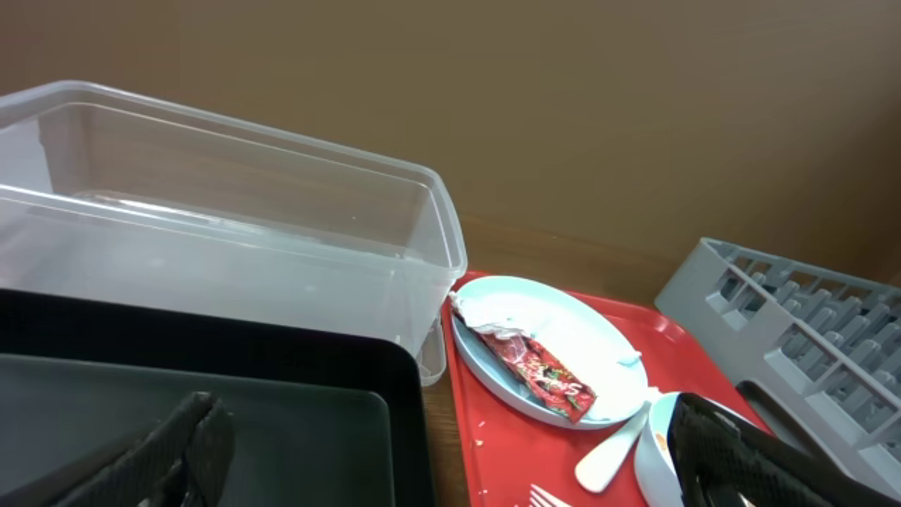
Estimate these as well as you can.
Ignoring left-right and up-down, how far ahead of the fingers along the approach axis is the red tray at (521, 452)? 15.2 centimetres
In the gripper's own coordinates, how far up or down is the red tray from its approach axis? 18.9 centimetres down
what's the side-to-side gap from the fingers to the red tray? 4.9 centimetres right
